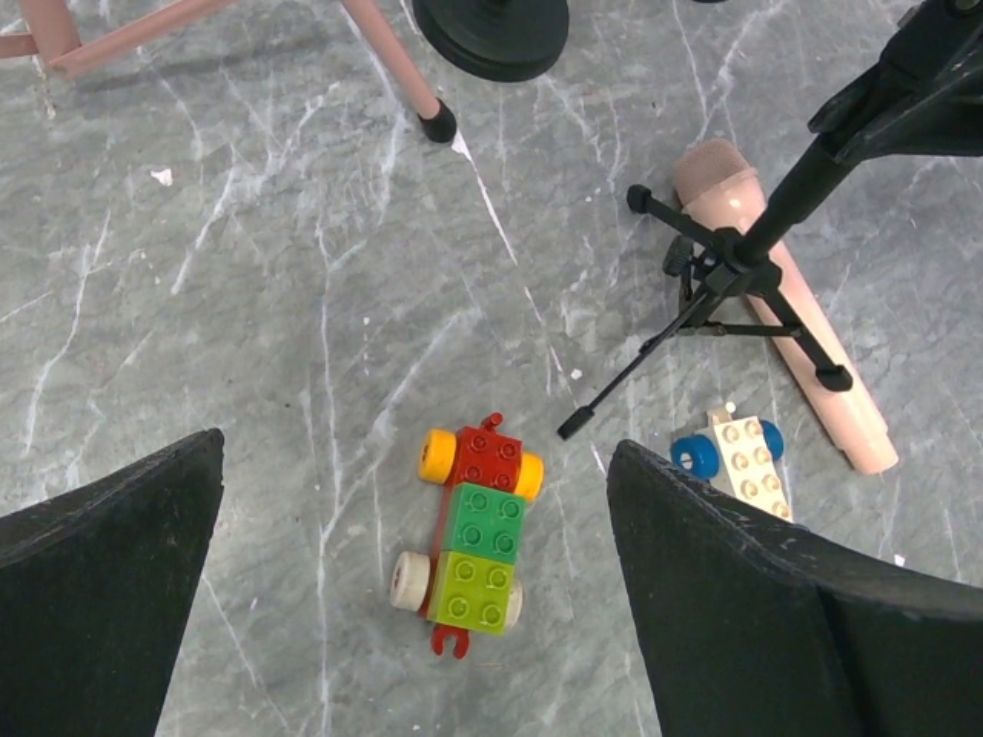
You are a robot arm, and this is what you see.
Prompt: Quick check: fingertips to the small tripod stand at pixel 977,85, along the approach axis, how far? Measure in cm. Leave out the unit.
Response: 14.5

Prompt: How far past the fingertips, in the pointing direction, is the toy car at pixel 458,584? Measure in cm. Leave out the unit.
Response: 3.4

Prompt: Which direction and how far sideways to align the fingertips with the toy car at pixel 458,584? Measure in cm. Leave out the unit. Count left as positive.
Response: -1.4

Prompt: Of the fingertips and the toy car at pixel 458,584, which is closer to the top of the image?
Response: the fingertips

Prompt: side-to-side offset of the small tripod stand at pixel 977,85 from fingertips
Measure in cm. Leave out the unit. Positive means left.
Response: -19.3

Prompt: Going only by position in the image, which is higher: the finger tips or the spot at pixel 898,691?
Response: the finger tips

